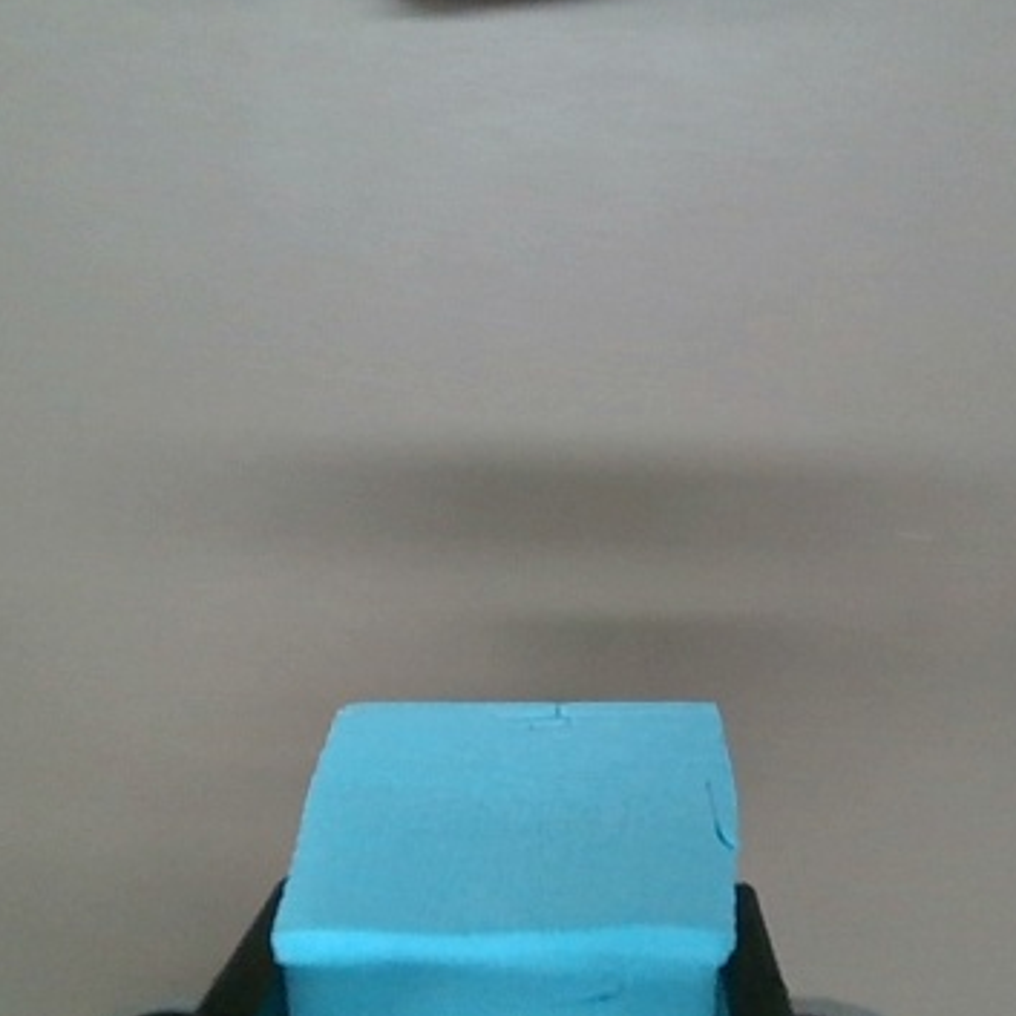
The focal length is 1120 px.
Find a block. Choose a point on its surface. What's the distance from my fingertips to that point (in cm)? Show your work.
Where the fingertips would meet: pixel (514, 940), depth ≈ 16.4 cm
Block: pixel (508, 916), depth ≈ 13.8 cm
Forward = object depth − fingertip depth = 13.8 − 16.4 = -2.6 cm
Right of the fingertips ≈ 0.1 cm
Down from the fingertips ≈ -1.3 cm
Distance = √(forward² + right² + down²) = √((-2.6)² + 0.1² + (-1.3)²) = 2.9 cm
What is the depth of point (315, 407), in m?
0.344
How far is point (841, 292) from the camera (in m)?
0.339
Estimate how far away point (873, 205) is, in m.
0.333
